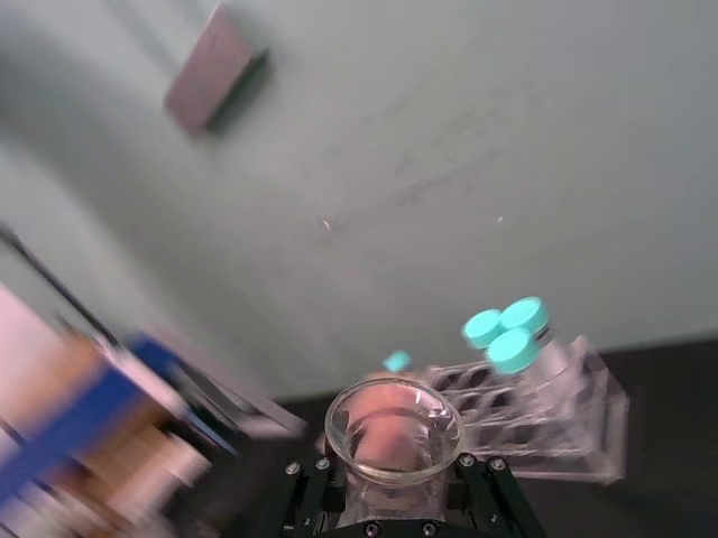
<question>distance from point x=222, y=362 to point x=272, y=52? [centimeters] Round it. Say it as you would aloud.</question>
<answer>one hundred thirteen centimetres</answer>
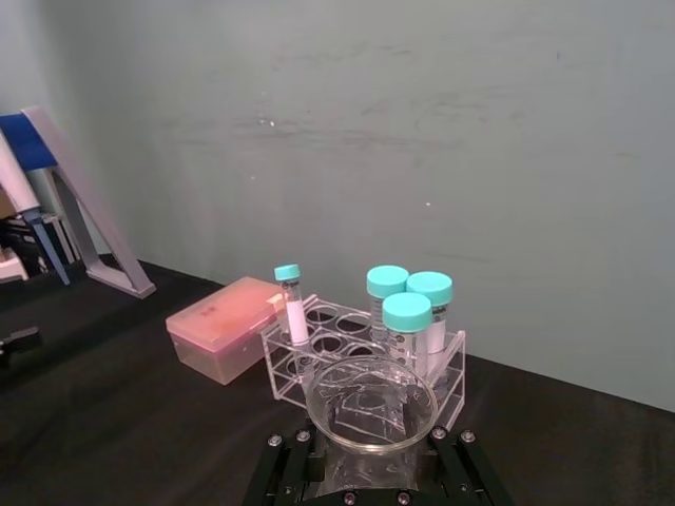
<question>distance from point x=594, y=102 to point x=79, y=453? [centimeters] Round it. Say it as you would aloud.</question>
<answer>sixty-seven centimetres</answer>
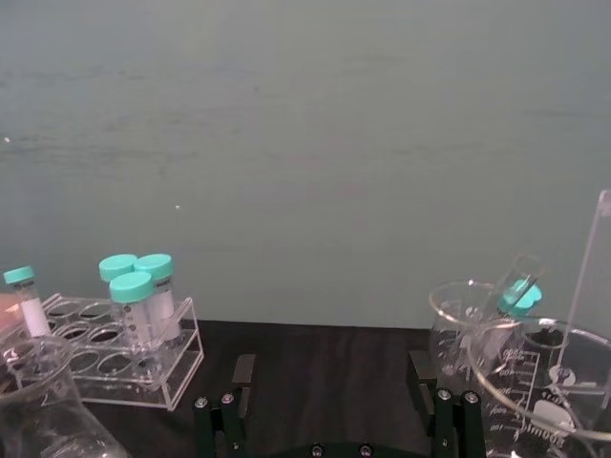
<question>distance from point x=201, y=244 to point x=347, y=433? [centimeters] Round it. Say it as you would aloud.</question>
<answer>fifty-two centimetres</answer>
